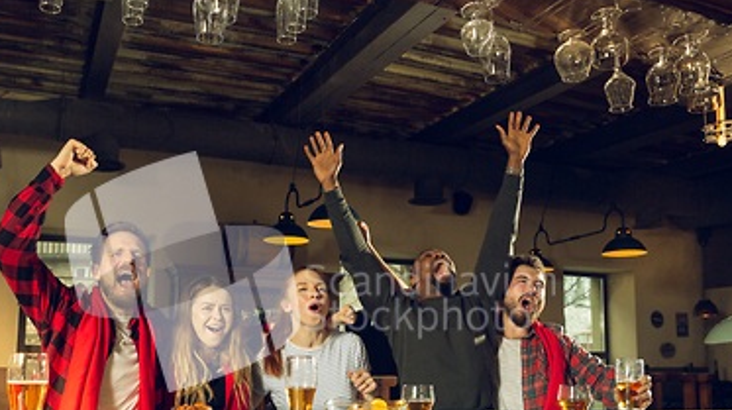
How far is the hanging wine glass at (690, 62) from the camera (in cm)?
200.8
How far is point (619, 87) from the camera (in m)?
2.051
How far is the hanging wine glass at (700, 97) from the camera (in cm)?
216.2
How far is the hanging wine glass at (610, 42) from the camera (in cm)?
193.9
